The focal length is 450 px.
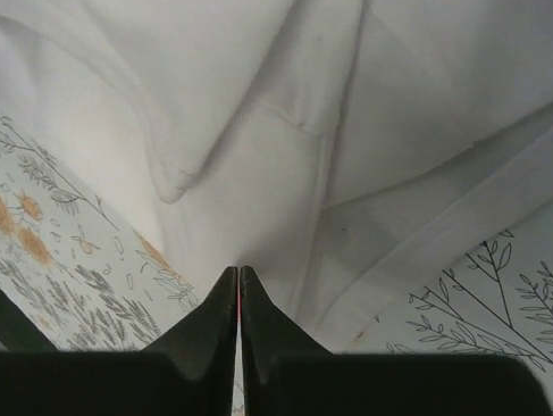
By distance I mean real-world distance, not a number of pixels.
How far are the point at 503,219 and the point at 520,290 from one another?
24 millimetres

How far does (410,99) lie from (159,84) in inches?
3.34

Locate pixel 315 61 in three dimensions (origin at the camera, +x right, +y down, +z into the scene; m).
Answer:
(0.010, -0.040, 0.123)

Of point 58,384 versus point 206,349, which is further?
point 206,349

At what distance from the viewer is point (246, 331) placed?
3.64 inches

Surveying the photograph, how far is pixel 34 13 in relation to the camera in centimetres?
17.2

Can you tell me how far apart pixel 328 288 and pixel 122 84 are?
0.358ft

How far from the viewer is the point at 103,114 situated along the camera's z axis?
183 millimetres

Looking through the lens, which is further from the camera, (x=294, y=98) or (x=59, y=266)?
(x=59, y=266)

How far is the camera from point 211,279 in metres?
0.194

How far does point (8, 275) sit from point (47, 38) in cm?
23.9

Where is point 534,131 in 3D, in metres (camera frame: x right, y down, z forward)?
(0.061, -0.018, 0.110)

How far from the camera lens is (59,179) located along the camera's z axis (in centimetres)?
22.9

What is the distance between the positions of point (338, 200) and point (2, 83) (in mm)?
179

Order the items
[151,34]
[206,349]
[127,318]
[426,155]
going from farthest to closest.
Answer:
[127,318], [151,34], [426,155], [206,349]

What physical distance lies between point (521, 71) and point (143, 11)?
0.110 metres

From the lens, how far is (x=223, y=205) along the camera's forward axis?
16.9 centimetres

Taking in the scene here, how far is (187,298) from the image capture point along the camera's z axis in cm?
22.2

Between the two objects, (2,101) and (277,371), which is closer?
(277,371)

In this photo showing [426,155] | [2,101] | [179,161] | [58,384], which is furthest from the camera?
[2,101]

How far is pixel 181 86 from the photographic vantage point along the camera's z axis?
14.9cm

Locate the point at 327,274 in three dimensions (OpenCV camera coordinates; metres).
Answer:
(0.018, 0.024, 0.164)

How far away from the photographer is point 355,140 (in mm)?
131
